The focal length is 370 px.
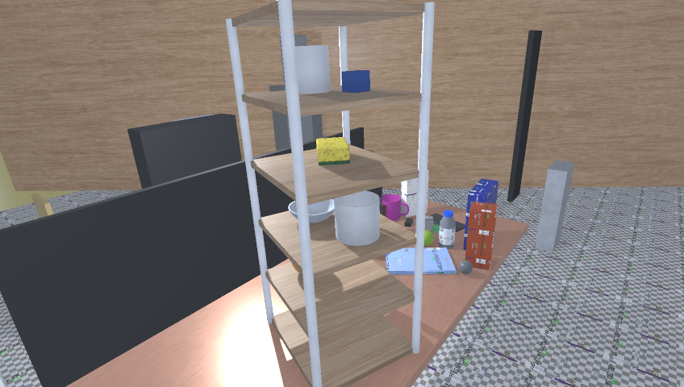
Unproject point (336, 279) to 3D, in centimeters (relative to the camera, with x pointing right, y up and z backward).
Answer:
(-1.2, -19.1, -82.1)

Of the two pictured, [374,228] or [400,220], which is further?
[400,220]

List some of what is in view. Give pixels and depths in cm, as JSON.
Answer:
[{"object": "cube", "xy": [356, 81], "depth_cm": 65.0}, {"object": "mug", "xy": [394, 207], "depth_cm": 141.3}, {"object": "bottle", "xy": [447, 230], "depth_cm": 119.1}, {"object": "box", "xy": [481, 234], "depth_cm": 106.1}]

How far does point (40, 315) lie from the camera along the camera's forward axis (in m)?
0.88

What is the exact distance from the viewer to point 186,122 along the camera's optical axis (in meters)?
2.15

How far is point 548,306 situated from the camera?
2085 millimetres

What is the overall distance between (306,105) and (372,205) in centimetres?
22.9

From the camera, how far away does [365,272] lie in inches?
33.19

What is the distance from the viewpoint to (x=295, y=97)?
495mm

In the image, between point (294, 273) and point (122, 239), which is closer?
point (294, 273)

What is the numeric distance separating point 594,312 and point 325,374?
6.355 ft

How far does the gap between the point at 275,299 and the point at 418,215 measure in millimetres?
512

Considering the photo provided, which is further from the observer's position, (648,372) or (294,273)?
(648,372)

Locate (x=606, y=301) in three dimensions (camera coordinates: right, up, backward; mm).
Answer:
(1516, -616, -2110)

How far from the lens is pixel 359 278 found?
2.690ft

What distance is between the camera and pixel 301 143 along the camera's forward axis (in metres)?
0.52

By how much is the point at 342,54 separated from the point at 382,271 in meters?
0.49

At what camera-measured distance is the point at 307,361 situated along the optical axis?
776mm
